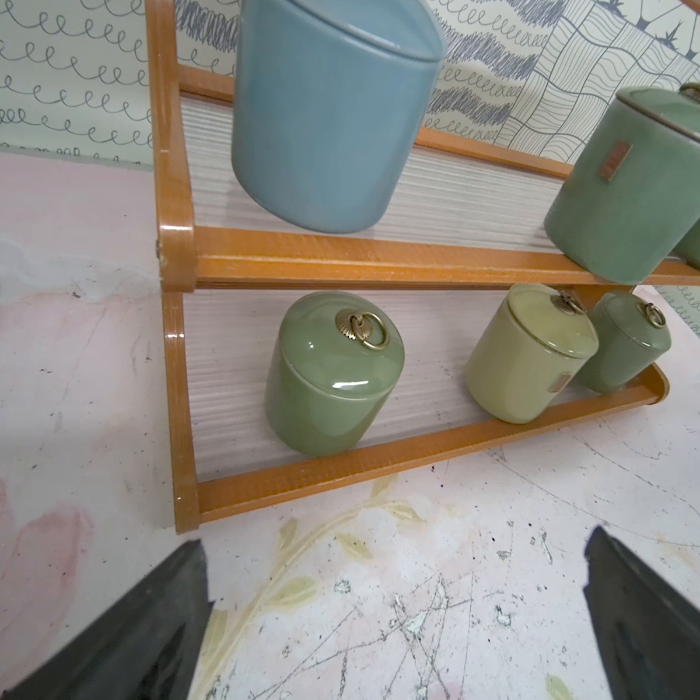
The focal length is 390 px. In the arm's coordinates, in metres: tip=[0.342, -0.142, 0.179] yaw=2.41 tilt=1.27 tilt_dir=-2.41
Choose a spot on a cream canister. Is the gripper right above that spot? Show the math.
Cream canister: at (528, 354)
Going straight down, the gripper lands at: (289, 667)
Error right in the image ≈ 0.128 m
Error up in the image ≈ 0.169 m
Image right, in the arm's axes = (cos(yaw), sin(yaw)) = (cos(2.41), sin(2.41)) = (-0.744, 0.668)
Image up, in the arm's axes = (-sin(yaw), cos(yaw)) = (-0.668, -0.744)
Move = error right × image right + error up × image up = 0.128 × (-0.744, 0.668) + 0.169 × (-0.668, -0.744) = (-0.208, -0.040) m
Goal = tip + move = (0.342, -0.142) + (-0.208, -0.040) = (0.134, -0.182) m
Distance to move = √((-0.208)² + (-0.040)²) = 0.212 m
Lined up (within 0.02 m)? 0.212 ≥ 0.02, so no
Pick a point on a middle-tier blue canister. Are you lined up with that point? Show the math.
Middle-tier blue canister: at (332, 116)
Going straight down, the gripper lands at: (289, 667)
Error right in the image ≈ -0.042 m (as if seen from straight overhead; perspective puts the point's pixel right of the landing spot)
Error up in the image ≈ 0.116 m
Image right, in the arm's axes = (cos(yaw), sin(yaw)) = (cos(2.41), sin(2.41)) = (-0.744, 0.668)
Image up, in the arm's axes = (-sin(yaw), cos(yaw)) = (-0.668, -0.744)
Move = error right × image right + error up × image up = -0.042 × (-0.744, 0.668) + 0.116 × (-0.668, -0.744) = (-0.046, -0.114) m
Goal = tip + move = (0.342, -0.142) + (-0.046, -0.114) = (0.296, -0.256) m
Distance to move = √((-0.046)² + (-0.114)²) = 0.123 m
Lined up (within 0.02 m)? 0.123 ≥ 0.02, so no
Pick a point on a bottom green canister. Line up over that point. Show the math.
Bottom green canister: at (332, 376)
Going straight down, the gripper lands at: (289, 667)
Error right in the image ≈ -0.014 m (as if seen from straight overhead; perspective puts the point's pixel right of the landing spot)
Error up in the image ≈ 0.102 m
Image right, in the arm's axes = (cos(yaw), sin(yaw)) = (cos(2.41), sin(2.41)) = (-0.744, 0.668)
Image up, in the arm's axes = (-sin(yaw), cos(yaw)) = (-0.668, -0.744)
Move = error right × image right + error up × image up = -0.014 × (-0.744, 0.668) + 0.102 × (-0.668, -0.744) = (-0.058, -0.085) m
Goal = tip + move = (0.342, -0.142) + (-0.058, -0.085) = (0.284, -0.227) m
Distance to move = √((-0.058)² + (-0.085)²) = 0.103 m
Lined up already (within 0.02 m)? 0.103 ≥ 0.02, so no
